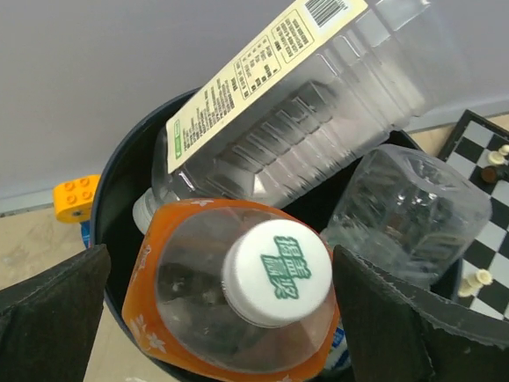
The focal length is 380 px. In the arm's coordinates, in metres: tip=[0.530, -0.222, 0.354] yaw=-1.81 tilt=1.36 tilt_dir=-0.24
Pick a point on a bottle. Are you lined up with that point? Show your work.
Bottle: at (411, 214)
Where the gripper would land if it went straight down: (220, 256)
Error right in the image ≈ 0.100 m
Error up in the image ≈ 0.037 m
Image right, in the arm's axes = (cos(yaw), sin(yaw)) = (cos(-1.81), sin(-1.81)) = (-0.237, -0.972)
Image up, in the arm's axes = (-sin(yaw), cos(yaw)) = (0.972, -0.237)
Move = error right · image right + error up · image up = 0.100 · (-0.237, -0.972) + 0.037 · (0.972, -0.237) = (0.012, -0.106) m
New position = tip + move = (0.530, -0.222) + (0.012, -0.106) = (0.542, -0.328) m
Length of the move = √(0.012² + (-0.106)²) = 0.107 m
Lined up (within 0.02 m)? 0.107 ≥ 0.02, so no
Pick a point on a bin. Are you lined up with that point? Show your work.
Bin: at (124, 179)
Where the gripper would land if it went straight down: (220, 256)
Error right in the image ≈ -0.069 m
Error up in the image ≈ 0.080 m
Image right, in the arm's axes = (cos(yaw), sin(yaw)) = (cos(-1.81), sin(-1.81)) = (-0.237, -0.972)
Image up, in the arm's axes = (-sin(yaw), cos(yaw)) = (0.972, -0.237)
Move = error right · image right + error up · image up = -0.069 · (-0.237, -0.972) + 0.080 · (0.972, -0.237) = (0.094, 0.048) m
New position = tip + move = (0.530, -0.222) + (0.094, 0.048) = (0.624, -0.174) m
Length of the move = √(0.094² + 0.048²) = 0.106 m
Lined up (within 0.02 m)? 0.106 ≥ 0.02, so no
